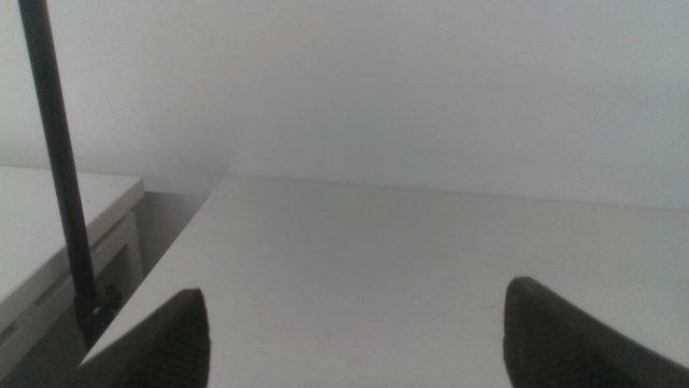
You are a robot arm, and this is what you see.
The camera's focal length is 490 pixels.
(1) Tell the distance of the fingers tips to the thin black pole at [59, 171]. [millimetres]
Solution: Around 400 mm, I'd say.
